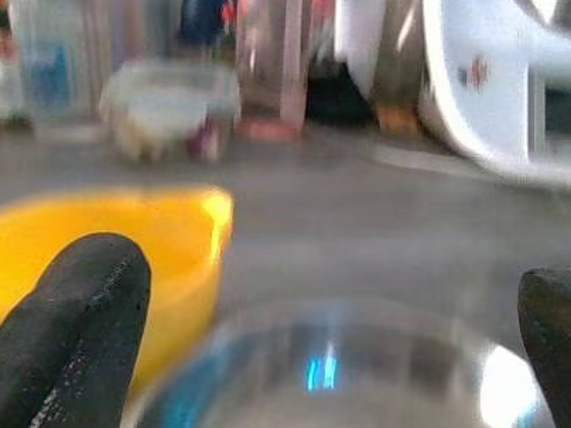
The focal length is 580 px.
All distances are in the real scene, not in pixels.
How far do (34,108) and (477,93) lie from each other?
1.316ft

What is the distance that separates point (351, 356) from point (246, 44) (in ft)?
1.334

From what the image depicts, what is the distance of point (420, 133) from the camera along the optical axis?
0.641m

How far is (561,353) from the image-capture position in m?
0.087

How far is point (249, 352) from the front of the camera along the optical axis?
0.230 meters

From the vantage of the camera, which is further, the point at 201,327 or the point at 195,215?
the point at 195,215

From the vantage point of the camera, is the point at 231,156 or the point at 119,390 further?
the point at 231,156

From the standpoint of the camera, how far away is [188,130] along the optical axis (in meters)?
0.463

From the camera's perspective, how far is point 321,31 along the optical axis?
26.99 inches

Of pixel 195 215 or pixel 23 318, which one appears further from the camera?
pixel 195 215

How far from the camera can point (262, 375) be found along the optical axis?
229 millimetres

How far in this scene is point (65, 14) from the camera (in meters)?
0.520

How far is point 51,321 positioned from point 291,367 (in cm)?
17.7

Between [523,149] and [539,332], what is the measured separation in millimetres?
432

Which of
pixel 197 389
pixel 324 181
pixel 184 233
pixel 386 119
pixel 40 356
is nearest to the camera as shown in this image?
pixel 40 356

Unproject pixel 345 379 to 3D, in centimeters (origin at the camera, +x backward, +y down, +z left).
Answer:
(-23.8, 7.0, -2.5)

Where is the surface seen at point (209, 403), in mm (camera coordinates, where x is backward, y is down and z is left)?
(-212, 71, 28)

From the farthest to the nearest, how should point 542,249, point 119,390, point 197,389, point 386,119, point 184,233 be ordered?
point 386,119 → point 542,249 → point 184,233 → point 197,389 → point 119,390

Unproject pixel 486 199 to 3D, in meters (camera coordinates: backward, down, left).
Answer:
(-0.477, -0.011, -0.168)

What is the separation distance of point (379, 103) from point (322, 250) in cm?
38.0

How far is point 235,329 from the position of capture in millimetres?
230

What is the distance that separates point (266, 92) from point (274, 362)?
1.330 feet

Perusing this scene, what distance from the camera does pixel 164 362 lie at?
0.221m
